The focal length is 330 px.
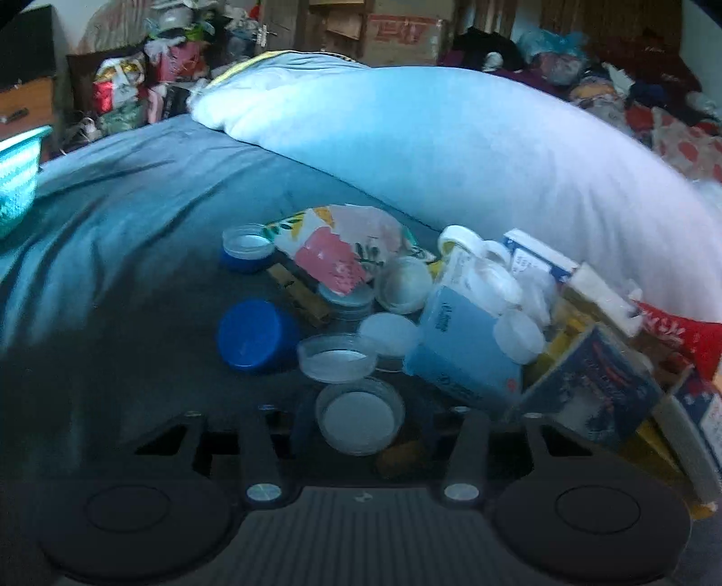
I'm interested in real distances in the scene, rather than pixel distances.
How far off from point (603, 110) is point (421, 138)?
4.495ft

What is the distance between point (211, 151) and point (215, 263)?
1.211ft

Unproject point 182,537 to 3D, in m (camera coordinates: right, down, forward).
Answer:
(-0.029, 0.036, 0.039)

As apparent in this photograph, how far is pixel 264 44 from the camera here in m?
1.680

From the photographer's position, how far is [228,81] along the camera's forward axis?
0.757 metres

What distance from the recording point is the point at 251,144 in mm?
530

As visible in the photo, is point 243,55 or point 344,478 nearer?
point 344,478

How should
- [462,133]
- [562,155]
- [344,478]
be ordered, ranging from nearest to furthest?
[344,478]
[562,155]
[462,133]

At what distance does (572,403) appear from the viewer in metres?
0.130

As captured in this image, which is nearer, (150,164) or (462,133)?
(462,133)

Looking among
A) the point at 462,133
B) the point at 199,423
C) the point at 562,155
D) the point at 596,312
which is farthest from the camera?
the point at 462,133

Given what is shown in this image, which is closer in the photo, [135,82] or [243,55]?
[135,82]

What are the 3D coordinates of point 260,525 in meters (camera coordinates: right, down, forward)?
(-0.018, 0.036, 0.046)

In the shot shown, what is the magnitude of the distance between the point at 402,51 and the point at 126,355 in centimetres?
175.3

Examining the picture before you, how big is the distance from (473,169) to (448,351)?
0.685 ft

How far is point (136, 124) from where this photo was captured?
1226 mm

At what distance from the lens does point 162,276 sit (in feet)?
0.666

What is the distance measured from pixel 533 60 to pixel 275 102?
53.66 inches

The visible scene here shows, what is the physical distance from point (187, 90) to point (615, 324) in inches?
81.14

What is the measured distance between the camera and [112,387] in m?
0.131

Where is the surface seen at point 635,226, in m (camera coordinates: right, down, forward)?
(0.217, -0.068, 0.200)

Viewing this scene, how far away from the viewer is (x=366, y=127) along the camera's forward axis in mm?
353

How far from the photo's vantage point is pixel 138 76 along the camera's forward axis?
1.070 meters
